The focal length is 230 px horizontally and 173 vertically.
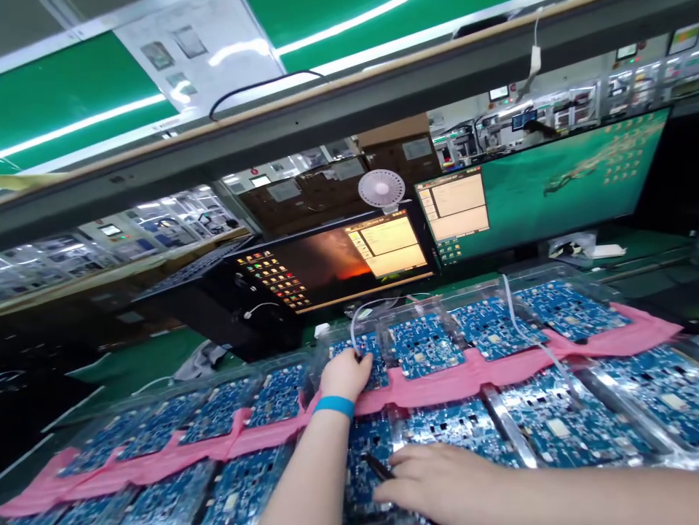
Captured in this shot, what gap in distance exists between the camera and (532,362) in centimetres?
28.4

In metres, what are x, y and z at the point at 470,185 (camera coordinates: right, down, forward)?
(0.261, -0.220, 0.456)

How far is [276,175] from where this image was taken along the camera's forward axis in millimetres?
3247

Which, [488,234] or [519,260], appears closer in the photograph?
[488,234]

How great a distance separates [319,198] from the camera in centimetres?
89.4

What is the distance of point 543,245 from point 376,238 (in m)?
0.54

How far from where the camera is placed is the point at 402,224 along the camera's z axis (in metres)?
0.52

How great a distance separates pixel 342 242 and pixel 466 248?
0.32 metres

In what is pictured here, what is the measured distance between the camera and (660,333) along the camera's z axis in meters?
0.25

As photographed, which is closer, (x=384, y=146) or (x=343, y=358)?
(x=343, y=358)

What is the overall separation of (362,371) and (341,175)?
804 millimetres

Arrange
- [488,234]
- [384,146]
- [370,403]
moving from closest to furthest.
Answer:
[370,403], [488,234], [384,146]

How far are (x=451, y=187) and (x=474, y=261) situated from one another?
379 millimetres

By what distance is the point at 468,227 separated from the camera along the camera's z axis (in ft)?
1.73

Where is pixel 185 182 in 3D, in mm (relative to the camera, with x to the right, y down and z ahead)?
(-492, -329, 819)

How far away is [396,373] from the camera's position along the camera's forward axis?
1.259 ft

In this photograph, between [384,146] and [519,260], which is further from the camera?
[384,146]

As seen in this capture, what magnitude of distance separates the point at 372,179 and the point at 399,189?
59mm

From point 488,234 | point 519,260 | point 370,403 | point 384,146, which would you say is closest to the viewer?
point 370,403

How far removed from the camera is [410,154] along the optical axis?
793 millimetres

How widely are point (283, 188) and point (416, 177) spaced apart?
499 millimetres

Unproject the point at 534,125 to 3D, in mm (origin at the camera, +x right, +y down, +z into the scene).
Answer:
(2249, -2222, 2441)

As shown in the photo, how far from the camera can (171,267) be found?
1.07 meters
